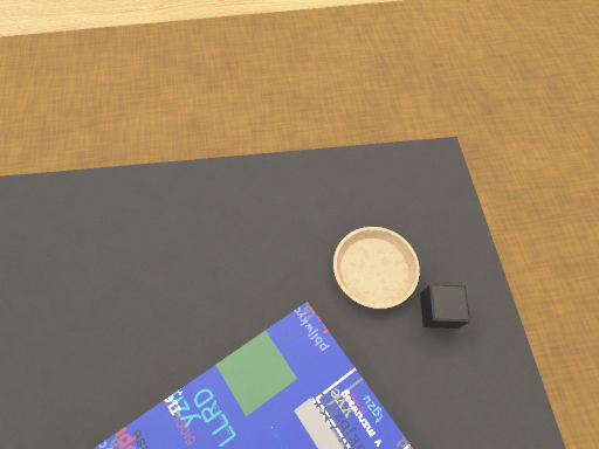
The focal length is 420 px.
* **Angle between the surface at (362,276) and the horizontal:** 0 degrees
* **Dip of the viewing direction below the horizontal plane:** 65 degrees
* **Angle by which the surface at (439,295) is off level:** 1 degree
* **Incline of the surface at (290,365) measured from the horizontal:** 0 degrees
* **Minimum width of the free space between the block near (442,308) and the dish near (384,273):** 6 millimeters
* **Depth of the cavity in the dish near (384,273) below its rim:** 7 millimeters
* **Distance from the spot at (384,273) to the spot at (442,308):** 50 millimeters
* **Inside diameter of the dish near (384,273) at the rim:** 58 millimeters
